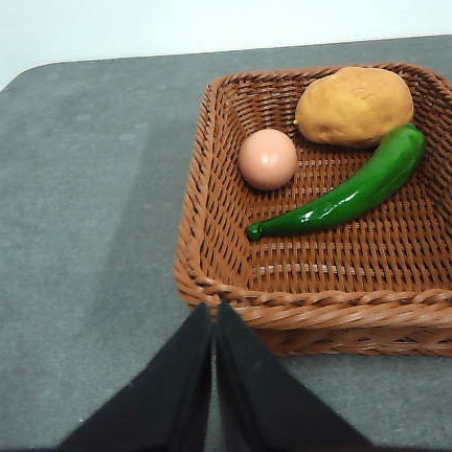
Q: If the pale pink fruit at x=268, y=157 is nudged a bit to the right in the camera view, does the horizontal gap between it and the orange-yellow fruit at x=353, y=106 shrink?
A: yes
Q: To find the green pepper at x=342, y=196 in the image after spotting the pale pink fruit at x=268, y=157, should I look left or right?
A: right
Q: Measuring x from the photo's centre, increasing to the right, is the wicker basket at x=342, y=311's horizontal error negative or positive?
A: positive
